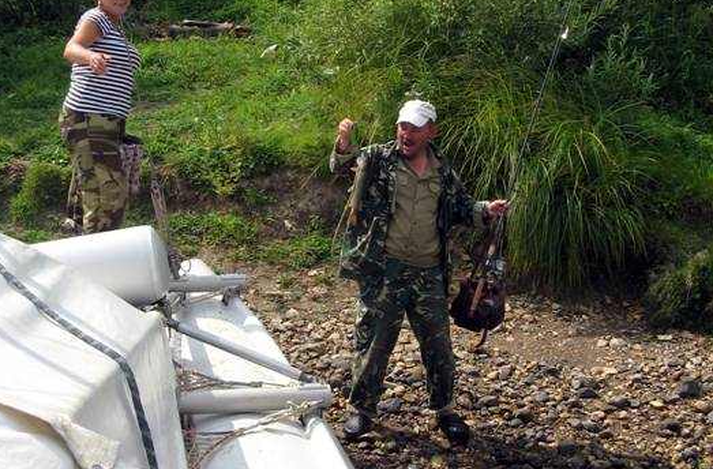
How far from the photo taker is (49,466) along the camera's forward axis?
101 inches

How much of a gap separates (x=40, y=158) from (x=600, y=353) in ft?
13.5

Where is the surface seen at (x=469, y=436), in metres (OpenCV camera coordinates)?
(0.57, 1.02, 6.10)

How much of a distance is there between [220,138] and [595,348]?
3039mm

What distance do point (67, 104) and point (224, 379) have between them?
7.57 ft

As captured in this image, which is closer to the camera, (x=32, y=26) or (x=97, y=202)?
(x=97, y=202)

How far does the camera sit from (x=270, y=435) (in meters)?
4.00

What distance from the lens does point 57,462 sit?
2583mm

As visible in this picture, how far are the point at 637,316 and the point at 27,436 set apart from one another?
18.5 feet

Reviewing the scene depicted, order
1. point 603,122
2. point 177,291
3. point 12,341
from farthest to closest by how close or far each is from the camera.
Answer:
point 603,122, point 177,291, point 12,341

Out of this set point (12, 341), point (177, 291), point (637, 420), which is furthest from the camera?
point (637, 420)

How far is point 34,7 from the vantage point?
11.3 meters

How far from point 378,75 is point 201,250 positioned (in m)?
1.78

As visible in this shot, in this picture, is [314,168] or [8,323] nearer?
[8,323]

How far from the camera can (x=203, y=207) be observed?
836 cm

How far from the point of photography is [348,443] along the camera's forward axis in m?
6.04

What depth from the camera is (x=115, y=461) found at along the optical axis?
2721mm

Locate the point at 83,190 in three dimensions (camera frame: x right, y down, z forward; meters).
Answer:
(-1.42, -0.23, 6.27)

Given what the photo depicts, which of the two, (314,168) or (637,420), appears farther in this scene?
(314,168)

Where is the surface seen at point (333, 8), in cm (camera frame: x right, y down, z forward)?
(-17, -169, 902)

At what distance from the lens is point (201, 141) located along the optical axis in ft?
28.3

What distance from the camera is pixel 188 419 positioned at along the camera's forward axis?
4169mm

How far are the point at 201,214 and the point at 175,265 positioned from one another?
2835mm
